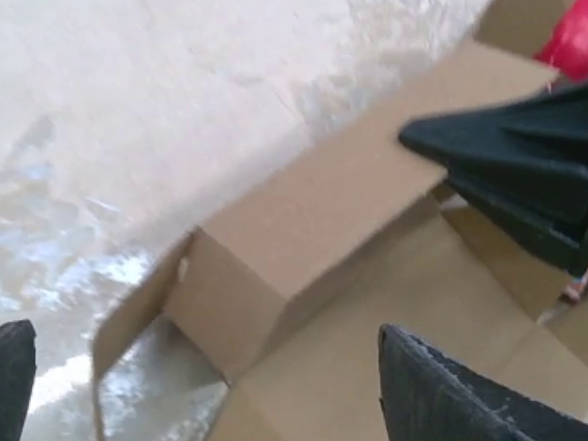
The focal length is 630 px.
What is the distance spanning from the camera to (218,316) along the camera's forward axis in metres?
0.248

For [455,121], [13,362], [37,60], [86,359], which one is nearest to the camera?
[13,362]

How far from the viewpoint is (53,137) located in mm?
330

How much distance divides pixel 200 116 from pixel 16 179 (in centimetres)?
11.0

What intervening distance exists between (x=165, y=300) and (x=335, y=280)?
0.112m

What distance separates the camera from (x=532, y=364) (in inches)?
14.79

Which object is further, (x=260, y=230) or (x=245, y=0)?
(x=245, y=0)

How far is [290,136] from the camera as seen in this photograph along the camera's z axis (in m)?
0.382

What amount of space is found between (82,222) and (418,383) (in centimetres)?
24.0

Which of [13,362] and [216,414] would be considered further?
[216,414]

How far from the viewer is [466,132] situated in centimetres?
25.7

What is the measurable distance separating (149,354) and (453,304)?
17.9cm

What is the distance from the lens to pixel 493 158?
9.50 inches

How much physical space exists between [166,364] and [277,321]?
0.327ft

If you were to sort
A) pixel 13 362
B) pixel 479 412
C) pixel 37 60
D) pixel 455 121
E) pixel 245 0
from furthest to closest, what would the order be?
pixel 245 0
pixel 37 60
pixel 455 121
pixel 13 362
pixel 479 412

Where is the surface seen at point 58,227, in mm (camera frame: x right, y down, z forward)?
(-120, 4, 312)

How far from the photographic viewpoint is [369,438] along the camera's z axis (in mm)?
325

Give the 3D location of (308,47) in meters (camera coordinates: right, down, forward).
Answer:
(0.009, -0.113, 0.414)

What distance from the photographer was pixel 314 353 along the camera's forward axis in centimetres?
33.2

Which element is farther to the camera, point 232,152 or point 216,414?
point 232,152

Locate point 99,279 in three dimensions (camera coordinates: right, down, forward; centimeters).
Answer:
(-9.8, 3.0, 30.9)

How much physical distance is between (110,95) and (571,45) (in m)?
0.274

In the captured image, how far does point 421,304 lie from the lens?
1.202ft
